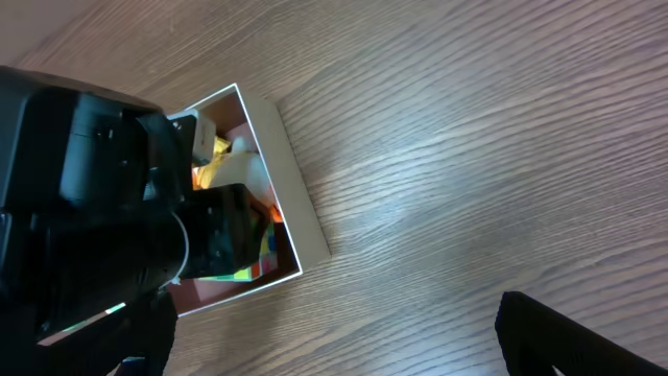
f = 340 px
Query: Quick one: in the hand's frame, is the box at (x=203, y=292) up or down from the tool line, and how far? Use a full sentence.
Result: For the arm to point straight at the box at (x=203, y=292), its up/down shift in the gripper's frame is 23.4 centimeters down.
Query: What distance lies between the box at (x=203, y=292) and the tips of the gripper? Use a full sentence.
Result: Distance from the claw tips to the box is estimated at 39.2 centimeters.
